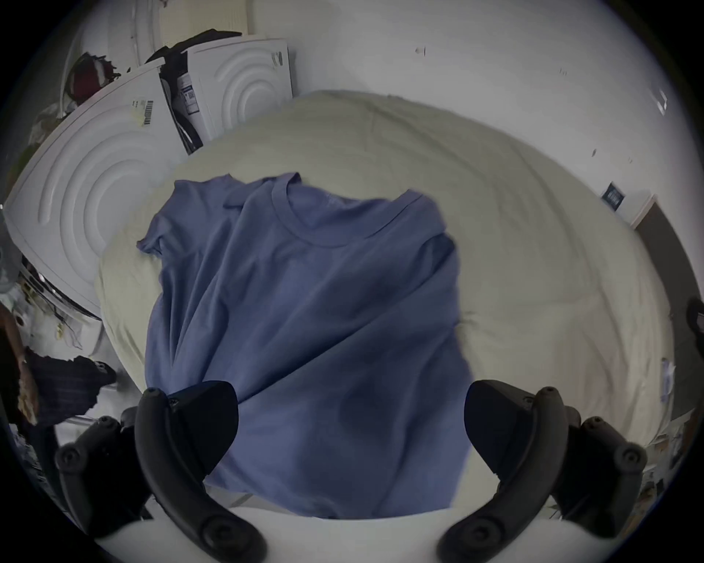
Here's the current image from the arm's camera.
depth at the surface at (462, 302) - 11.6 cm
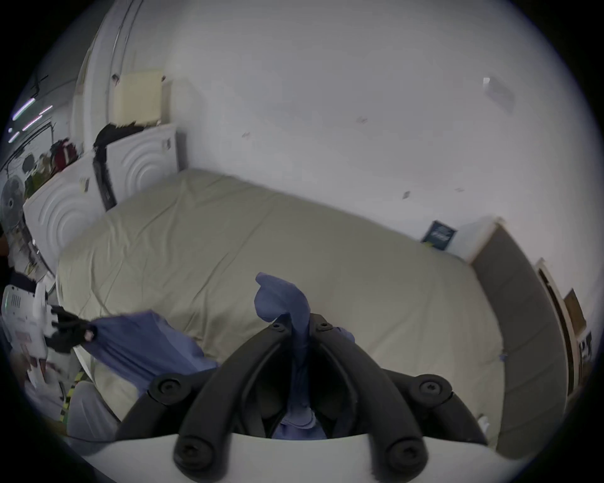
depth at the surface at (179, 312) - 35.9 cm
